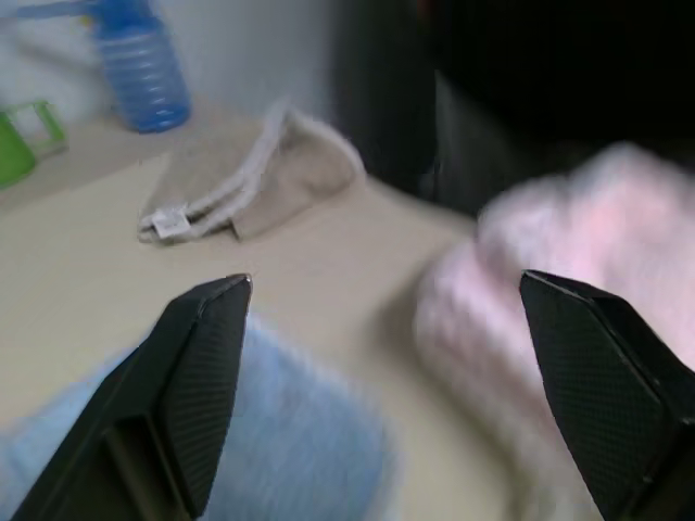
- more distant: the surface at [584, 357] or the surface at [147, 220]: The surface at [147, 220].
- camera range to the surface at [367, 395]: 9 in.
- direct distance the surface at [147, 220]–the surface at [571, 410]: 13 in.
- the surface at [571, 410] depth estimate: 3 in.
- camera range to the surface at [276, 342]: 10 in.
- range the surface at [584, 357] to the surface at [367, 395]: 6 in.
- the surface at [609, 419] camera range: 3 in.
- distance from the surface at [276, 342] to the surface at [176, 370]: 8 in.
